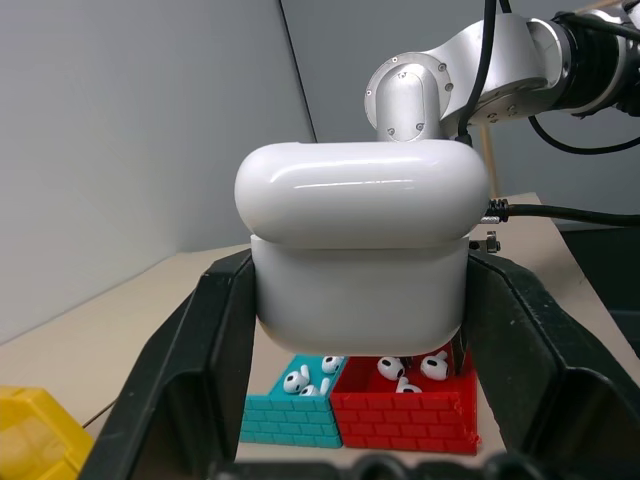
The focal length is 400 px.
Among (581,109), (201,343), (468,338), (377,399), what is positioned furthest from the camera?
(581,109)

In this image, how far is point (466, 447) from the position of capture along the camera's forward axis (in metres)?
0.19

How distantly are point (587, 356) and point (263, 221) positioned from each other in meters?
0.06

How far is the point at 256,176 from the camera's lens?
0.246 ft

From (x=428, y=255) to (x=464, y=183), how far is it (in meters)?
0.02

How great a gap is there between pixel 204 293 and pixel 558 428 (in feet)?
0.21

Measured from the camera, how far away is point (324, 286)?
0.286 ft

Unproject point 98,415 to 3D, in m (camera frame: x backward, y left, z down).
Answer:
(-0.323, 0.184, 0.145)

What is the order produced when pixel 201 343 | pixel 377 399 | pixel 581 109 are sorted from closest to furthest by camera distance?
pixel 201 343 → pixel 377 399 → pixel 581 109

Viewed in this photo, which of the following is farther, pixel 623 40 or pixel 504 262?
pixel 623 40

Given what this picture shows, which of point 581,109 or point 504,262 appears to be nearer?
point 504,262

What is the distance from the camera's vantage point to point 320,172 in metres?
0.07

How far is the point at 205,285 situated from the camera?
0.08 m

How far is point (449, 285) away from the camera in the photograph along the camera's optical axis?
0.08 meters

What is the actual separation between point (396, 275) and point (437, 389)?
18.4 centimetres

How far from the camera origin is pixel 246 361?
0.08 meters

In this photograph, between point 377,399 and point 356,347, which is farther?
point 377,399

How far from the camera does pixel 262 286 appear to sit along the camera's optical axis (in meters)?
0.09

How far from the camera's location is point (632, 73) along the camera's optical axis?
0.27 meters

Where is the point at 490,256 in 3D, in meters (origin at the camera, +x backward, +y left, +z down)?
(-0.086, -0.037, 0.003)

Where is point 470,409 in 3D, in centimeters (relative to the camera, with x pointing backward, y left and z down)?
(-20.6, -7.9, 8.9)

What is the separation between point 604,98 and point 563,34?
0.199 feet

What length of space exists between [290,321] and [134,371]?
0.04 meters
